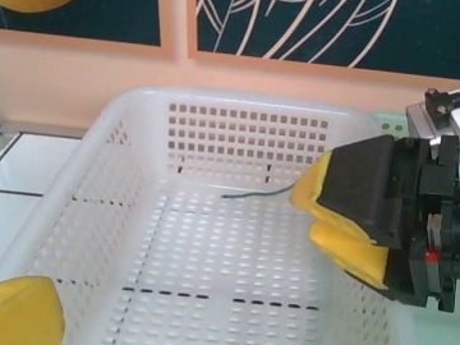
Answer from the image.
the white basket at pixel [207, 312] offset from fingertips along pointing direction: 23.6 centimeters
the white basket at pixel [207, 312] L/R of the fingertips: Left
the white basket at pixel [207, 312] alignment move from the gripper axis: 8.3 centimeters left and 26.1 centimeters down
